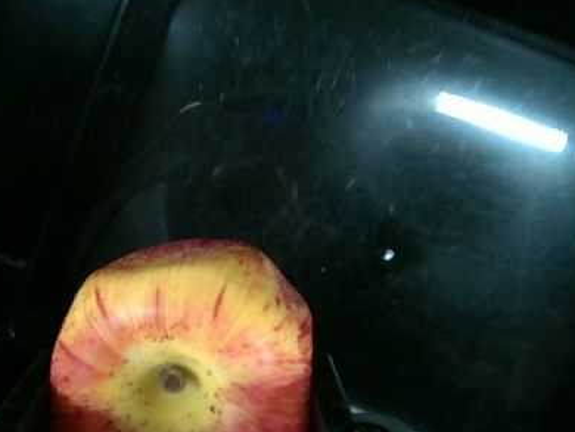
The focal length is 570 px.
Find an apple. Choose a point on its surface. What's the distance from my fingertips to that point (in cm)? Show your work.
Where the fingertips would meet: at (184, 397), depth ≈ 16.4 cm
Apple: at (183, 348), depth ≈ 12.8 cm
Forward = object depth - fingertip depth = 12.8 - 16.4 = -3.6 cm
Right of the fingertips ≈ 0.2 cm
Down from the fingertips ≈ -2.5 cm
Distance = √(forward² + right² + down²) = √((-3.6)² + 0.2² + (-2.5)²) = 4.4 cm
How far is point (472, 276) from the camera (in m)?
0.249
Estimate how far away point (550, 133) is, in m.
0.237
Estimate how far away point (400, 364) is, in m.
0.258
